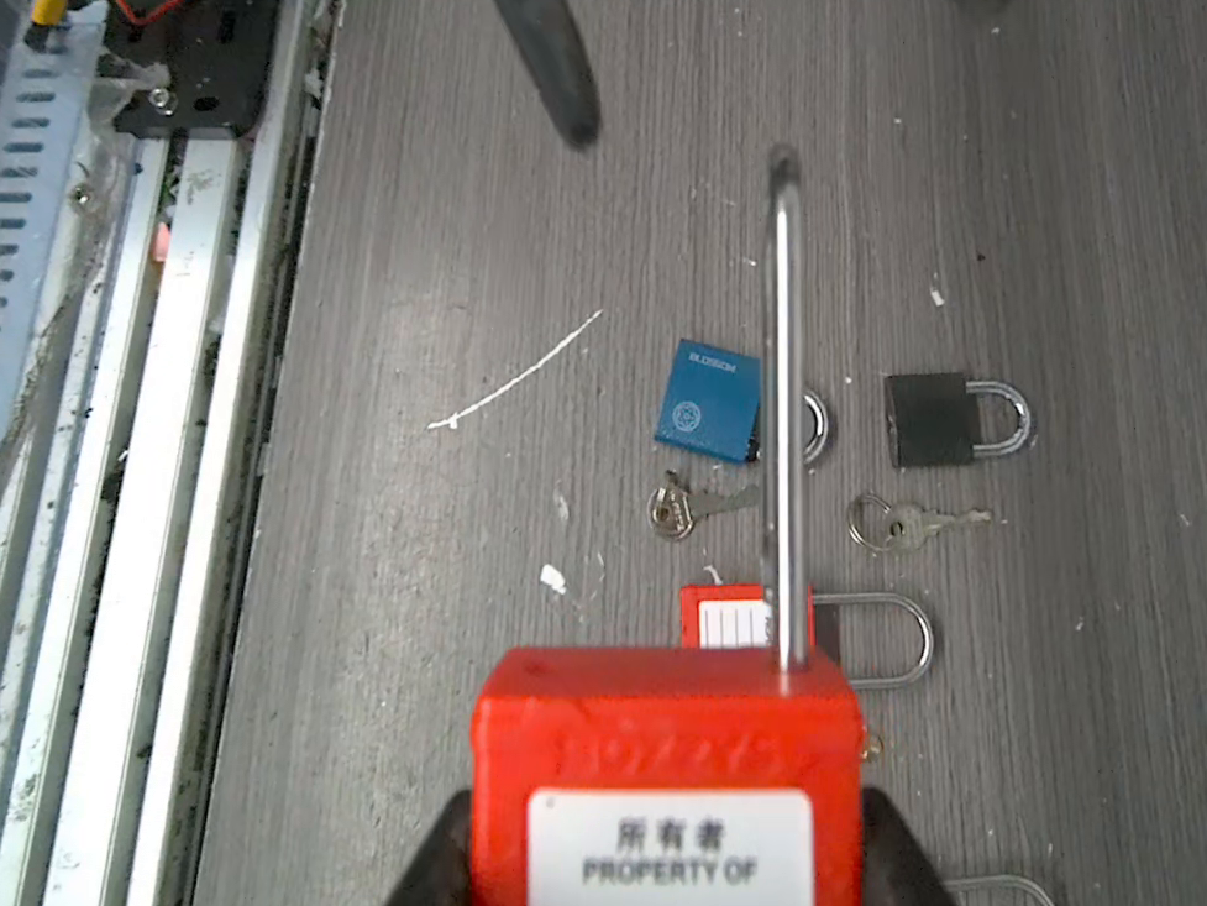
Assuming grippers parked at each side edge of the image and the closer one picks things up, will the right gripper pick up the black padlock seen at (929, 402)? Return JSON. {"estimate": "yes"}
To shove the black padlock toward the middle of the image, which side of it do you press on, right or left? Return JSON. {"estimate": "right"}
